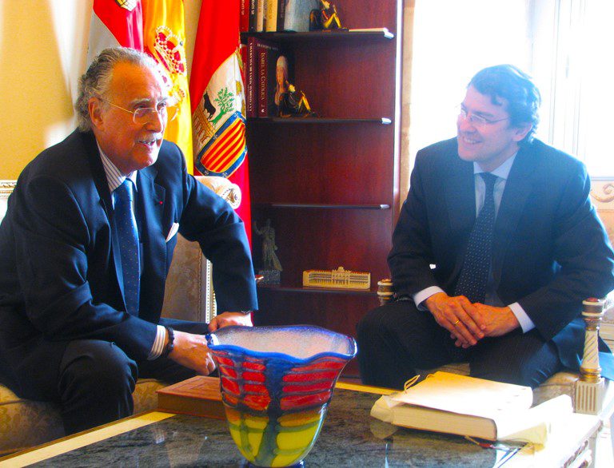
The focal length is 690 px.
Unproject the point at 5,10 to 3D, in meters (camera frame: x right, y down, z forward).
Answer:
(-1.01, -0.75, 2.31)

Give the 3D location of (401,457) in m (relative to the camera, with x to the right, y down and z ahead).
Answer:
(0.16, 0.38, 1.18)

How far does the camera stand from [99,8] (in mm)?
2543

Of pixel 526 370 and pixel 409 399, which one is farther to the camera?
pixel 526 370

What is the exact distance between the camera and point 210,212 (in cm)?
224

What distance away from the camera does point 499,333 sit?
2.04 metres

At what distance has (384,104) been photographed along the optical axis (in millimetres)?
3385

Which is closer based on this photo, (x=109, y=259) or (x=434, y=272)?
(x=109, y=259)

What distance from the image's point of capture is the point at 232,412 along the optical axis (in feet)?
3.48

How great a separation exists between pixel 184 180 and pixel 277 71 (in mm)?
1419

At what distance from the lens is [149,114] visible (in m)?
1.94

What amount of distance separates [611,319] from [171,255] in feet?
5.86

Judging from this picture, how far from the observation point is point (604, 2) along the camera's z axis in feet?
11.4

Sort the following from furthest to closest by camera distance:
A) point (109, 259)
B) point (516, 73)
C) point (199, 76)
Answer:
point (199, 76) → point (516, 73) → point (109, 259)

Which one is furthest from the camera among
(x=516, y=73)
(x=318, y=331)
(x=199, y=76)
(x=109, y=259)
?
(x=199, y=76)

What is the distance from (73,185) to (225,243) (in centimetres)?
57

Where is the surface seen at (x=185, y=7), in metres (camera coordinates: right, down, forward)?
(-0.57, -1.06, 3.23)

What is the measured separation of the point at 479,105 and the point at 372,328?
786mm

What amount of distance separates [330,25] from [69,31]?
128 centimetres

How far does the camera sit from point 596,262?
2.04m

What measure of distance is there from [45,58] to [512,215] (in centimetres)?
170

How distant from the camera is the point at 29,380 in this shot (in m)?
1.68
